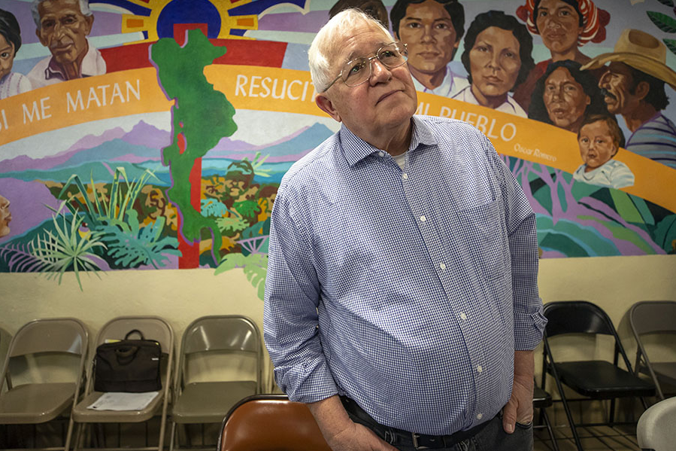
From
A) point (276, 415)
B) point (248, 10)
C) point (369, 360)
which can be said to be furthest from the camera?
point (248, 10)

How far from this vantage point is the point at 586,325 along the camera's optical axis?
312 cm

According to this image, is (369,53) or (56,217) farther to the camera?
(56,217)

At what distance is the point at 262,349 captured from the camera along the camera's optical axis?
3.11m

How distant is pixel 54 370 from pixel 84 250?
2.69ft

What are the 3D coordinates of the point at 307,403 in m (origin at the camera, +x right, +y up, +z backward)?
(-0.08, -0.49, -1.31)

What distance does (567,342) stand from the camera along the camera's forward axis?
3.22 meters

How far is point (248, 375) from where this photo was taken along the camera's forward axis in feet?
10.3

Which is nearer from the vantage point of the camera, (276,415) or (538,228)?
(276,415)

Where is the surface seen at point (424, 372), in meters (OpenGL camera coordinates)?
(0.21, -0.36, -1.15)

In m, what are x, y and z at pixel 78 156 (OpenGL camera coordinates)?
(-1.69, 0.45, -3.06)

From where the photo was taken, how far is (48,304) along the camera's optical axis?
3.13m

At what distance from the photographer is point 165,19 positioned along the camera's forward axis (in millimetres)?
3005

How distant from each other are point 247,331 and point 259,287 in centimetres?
30

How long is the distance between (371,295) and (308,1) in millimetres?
2463

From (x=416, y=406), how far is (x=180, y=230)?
232 centimetres

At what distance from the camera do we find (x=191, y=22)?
119 inches

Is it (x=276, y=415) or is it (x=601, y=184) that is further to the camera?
(x=601, y=184)

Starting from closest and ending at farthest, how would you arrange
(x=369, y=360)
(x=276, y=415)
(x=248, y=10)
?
(x=369, y=360) < (x=276, y=415) < (x=248, y=10)

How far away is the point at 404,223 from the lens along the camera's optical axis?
1.22 metres

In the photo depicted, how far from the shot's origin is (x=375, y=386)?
47.7 inches

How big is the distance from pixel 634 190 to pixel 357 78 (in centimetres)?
281

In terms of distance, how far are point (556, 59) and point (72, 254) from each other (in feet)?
11.4
